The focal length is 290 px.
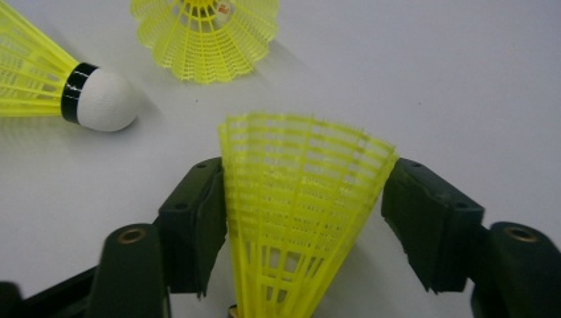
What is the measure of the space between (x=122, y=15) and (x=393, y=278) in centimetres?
20.4

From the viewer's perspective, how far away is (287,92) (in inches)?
6.16

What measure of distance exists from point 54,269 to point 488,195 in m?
0.187

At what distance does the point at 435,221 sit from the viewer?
0.070 metres

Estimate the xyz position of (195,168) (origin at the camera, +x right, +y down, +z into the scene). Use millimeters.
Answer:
(-26, 3, 88)

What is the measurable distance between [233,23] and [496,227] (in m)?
0.155

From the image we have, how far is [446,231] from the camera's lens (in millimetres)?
66

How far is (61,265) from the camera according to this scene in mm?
104

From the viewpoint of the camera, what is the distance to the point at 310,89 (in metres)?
0.159

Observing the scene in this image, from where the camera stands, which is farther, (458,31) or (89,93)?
(458,31)

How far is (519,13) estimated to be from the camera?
21.8 cm

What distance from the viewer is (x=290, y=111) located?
5.90 inches

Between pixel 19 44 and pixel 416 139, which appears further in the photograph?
pixel 416 139

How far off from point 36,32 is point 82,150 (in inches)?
1.94

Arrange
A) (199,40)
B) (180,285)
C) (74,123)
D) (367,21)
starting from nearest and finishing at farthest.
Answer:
1. (180,285)
2. (74,123)
3. (199,40)
4. (367,21)

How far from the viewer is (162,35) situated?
5.65 inches

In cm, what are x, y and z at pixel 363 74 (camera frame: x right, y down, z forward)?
(4.9, -4.9, 16.9)
